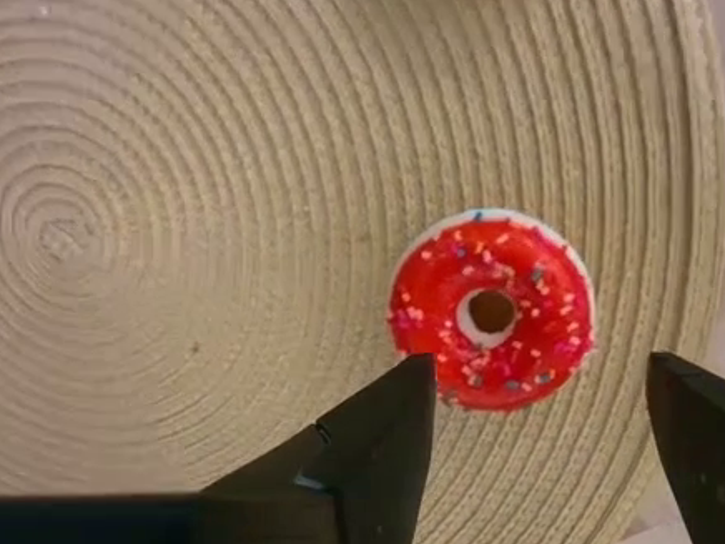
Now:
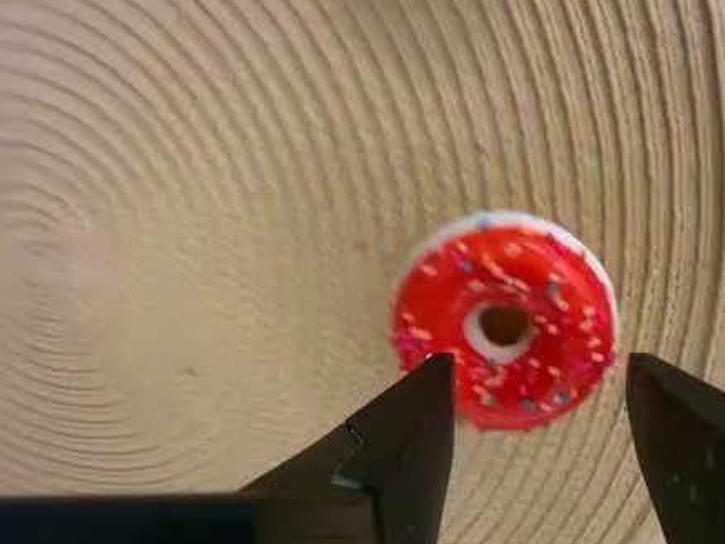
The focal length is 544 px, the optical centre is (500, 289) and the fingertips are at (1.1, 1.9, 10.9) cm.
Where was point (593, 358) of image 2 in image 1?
[572, 341]
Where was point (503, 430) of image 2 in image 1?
[486, 410]
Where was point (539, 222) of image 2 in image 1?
[527, 218]
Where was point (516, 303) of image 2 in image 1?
[503, 288]
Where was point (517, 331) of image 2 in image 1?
[504, 320]
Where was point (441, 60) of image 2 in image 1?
[448, 75]
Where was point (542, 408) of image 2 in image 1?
[524, 388]
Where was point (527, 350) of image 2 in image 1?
[511, 334]
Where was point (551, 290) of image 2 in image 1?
[535, 276]
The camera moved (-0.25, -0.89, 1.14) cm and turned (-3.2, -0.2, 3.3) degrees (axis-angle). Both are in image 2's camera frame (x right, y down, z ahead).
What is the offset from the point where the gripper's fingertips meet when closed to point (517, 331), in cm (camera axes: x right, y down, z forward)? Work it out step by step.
Match in image 1: (504, 320)
Lens distortion: small
With the camera's turn undone = (504, 320) rotated by (3.2, 0.2, -3.3) degrees = (507, 289)
Disparity in y = 289 - 331 = -42 px
Pixels from centre = 289 - 289 = 0 px
Depth = (focal length · move down - pixels from centre · move ahead) / disparity = (544 · (-0.89) - 0 · 1.14) / (-42) = (-484.16 - 0) / (-42) = -484.16 / (-42) = 11.5 cm
Right of the camera = (x - centre x) · depth / focal length = (517 - 500) · 11.5 / 544 = 0.4 cm
Down from the camera = (y - centre y) · depth / focal length = (331 - 289) · 11.5 / 544 = 0.9 cm
From the fingertips = (right, down, depth) - fingertips = (0.4, 0.9, 11.5) - (1.1, 1.9, 10.9) = (-0.7, -1.0, 0.6) cm
Between the fingers? maybe
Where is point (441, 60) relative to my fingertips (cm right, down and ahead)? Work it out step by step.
Match in image 1: (448, 75)
Lens distortion: small
With the camera's turn undone = (448, 75) rotated by (3.2, 0.2, -3.3) degrees = (435, 43)
Disparity in y = 43 - 60 = -17 px
Pixels from centre = 43 - 289 = -246 px
Depth = (focal length · move down - pixels from centre · move ahead) / disparity = (544 · (-0.89) - (-246) · 1.14) / (-17) = (-484.16 - (-280.44)) / (-17) = -203.72 / (-17) = 12.0 cm
Right of the camera = (x - centre x) · depth / focal length = (441 - 500) · 12.0 / 544 = -1.3 cm
Down from the camera = (y - centre y) · depth / focal length = (60 - 289) · 12.0 / 544 = -5.1 cm
From the fingertips = (right, down, depth) - fingertips = (-1.3, -5.1, 12.0) - (1.1, 1.9, 10.9) = (-2.4, -7.0, 1.1) cm
Between the fingers? no
